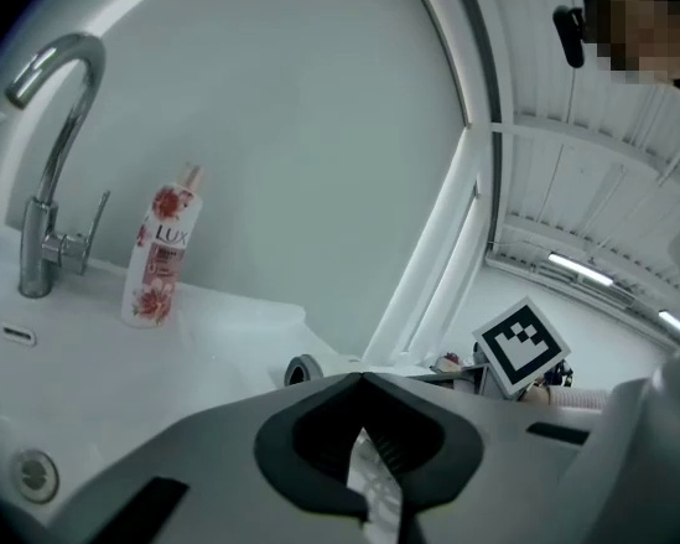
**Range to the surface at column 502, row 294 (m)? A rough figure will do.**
From where the picture was taken, the surface at column 502, row 294 is about 2.62 m away.

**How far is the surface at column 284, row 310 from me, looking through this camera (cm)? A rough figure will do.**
Along the camera's viewing axis, the surface at column 284, row 310 is 44 cm out.

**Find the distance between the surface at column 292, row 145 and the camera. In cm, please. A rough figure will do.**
Along the camera's viewing axis, the surface at column 292, row 145 is 45 cm out.

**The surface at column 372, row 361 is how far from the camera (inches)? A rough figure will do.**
In this image, the depth of the surface at column 372, row 361 is roughly 42 in.

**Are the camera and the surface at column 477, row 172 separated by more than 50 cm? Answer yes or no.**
yes

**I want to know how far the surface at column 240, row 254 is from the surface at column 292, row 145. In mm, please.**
Taking depth into account, the surface at column 240, row 254 and the surface at column 292, row 145 are 316 mm apart.

